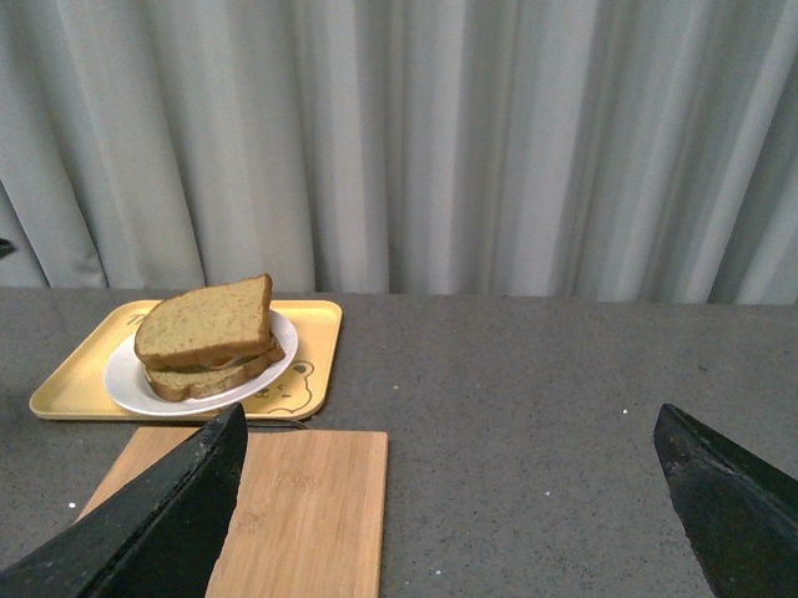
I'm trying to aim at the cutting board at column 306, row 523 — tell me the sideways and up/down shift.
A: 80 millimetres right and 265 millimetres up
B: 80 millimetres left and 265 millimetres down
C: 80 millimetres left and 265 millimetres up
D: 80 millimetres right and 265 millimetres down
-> B
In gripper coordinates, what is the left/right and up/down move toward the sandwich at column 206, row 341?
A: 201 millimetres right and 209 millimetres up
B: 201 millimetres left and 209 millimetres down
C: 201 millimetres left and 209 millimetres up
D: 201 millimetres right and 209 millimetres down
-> B
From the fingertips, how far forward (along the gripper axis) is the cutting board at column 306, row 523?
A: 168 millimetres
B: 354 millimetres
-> A
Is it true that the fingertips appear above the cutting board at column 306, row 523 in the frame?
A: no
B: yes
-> B
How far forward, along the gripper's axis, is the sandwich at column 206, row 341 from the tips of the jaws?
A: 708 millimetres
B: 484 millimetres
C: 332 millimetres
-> C
